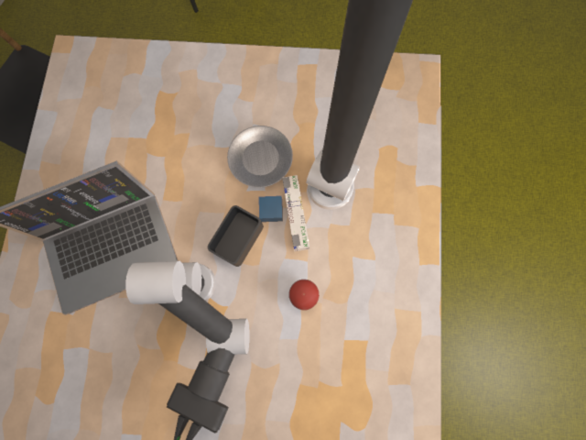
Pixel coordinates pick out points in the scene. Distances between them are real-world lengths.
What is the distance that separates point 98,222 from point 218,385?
54.6cm

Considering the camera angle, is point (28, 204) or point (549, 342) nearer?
point (28, 204)

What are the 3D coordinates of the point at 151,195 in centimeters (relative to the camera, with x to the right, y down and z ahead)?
(-38.5, -6.6, 101.7)

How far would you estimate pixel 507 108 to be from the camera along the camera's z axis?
6.756 feet

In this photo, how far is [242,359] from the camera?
93.4 cm

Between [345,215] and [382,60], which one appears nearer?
[382,60]

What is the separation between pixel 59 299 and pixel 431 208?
1.01 m

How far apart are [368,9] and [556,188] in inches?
79.38

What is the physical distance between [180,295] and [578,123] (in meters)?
2.30

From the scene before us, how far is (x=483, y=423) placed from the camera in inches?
67.94

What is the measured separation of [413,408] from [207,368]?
1.641 feet

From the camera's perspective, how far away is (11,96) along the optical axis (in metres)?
1.65

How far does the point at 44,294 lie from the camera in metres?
0.98

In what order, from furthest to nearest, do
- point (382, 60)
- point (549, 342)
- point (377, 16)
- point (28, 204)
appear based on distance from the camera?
point (549, 342), point (28, 204), point (382, 60), point (377, 16)

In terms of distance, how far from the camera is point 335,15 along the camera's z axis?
222.4 centimetres

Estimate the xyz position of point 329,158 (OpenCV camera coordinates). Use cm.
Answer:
(7.5, -12.8, 77.0)

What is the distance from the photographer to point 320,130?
1.06 metres

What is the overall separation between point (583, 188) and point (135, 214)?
2165 mm

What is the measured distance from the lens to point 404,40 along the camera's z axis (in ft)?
7.12

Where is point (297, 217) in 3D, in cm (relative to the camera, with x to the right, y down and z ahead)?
(1.1, -0.6, 96.8)

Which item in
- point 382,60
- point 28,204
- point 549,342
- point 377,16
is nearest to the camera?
point 377,16

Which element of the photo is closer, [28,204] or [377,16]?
[377,16]

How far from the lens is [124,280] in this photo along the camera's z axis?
974 mm
